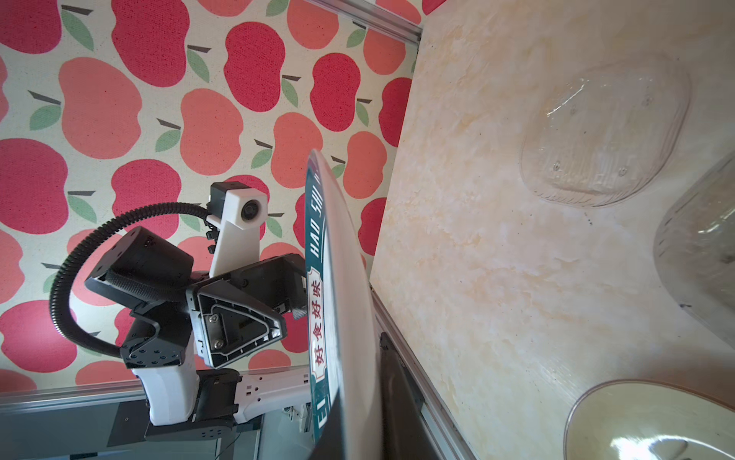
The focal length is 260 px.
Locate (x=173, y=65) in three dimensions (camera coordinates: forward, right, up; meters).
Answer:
(0.571, -0.441, 0.321)

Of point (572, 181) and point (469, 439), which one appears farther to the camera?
point (469, 439)

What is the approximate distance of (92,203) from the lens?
0.58m

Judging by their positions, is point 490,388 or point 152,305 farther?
point 490,388

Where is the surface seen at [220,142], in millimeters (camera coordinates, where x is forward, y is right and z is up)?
(635, -374, 179)

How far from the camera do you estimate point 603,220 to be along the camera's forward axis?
10.43 inches

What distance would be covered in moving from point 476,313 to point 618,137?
27.5cm

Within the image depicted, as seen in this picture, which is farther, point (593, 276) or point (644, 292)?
point (593, 276)

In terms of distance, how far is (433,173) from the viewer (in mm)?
553

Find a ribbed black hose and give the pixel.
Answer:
(159, 209)

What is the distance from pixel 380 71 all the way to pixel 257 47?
1.063ft

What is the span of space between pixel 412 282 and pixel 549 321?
30.3 cm

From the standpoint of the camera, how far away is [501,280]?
1.215 feet

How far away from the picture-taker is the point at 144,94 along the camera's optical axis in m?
0.56

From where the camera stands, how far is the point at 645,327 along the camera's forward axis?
0.23 meters

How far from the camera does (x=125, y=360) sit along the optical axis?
28.8cm

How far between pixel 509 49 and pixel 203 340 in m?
0.53

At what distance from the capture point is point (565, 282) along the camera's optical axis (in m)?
0.29
